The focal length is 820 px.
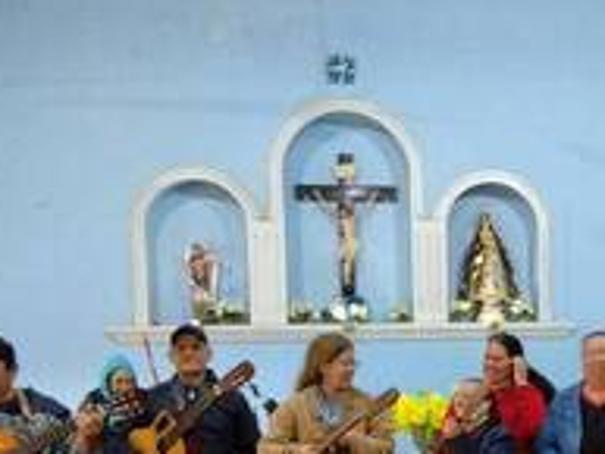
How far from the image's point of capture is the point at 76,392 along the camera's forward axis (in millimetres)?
6695

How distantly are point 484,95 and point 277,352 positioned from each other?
263 cm

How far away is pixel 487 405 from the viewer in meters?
2.89

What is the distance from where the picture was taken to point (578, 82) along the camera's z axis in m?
6.59

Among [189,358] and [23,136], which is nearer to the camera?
[189,358]

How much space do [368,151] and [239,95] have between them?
106 cm

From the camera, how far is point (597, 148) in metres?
6.53

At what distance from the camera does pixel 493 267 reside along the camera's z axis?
6.51m

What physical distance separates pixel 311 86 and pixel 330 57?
26 cm

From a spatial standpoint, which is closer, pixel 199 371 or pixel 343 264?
pixel 199 371

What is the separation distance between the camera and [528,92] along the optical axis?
662 centimetres

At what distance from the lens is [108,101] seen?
6.82 metres

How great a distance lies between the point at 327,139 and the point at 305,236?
0.80 m

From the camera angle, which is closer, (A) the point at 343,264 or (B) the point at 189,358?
(B) the point at 189,358

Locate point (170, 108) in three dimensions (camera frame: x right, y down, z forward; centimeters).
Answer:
(-92, -87, 680)

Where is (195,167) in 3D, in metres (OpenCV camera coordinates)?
(-0.75, -0.42, 6.73)

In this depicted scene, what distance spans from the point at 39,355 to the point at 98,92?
79.8 inches

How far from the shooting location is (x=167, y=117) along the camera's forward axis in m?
6.80

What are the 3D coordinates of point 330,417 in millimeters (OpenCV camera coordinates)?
(114, 725, 3089)

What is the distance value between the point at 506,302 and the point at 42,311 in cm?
353

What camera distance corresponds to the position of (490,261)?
21.4 ft
